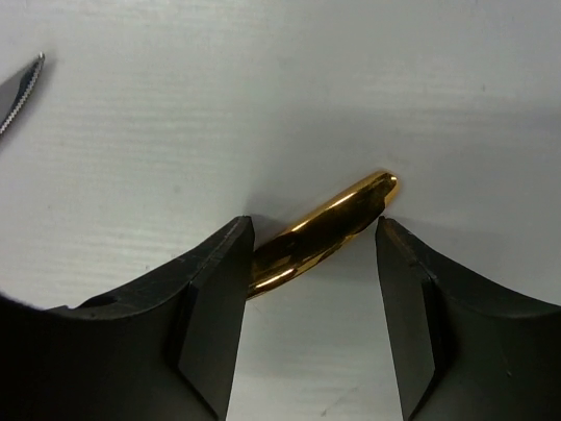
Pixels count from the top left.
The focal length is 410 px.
How far should I advance the hand so its fingertips are level with the silver serrated knife @ [2, 105]?
Roughly 2.6 cm
Depth reading at the gold spoon @ [335, 222]?
Roughly 14.7 cm
Which side of the fingers is the gold spoon @ [335, 222] on, and how far over?
Right: 0.8 cm
Which way is the silver serrated knife @ [2, 105] from the fingertips, left or right, and how far?
Left: 10.8 cm
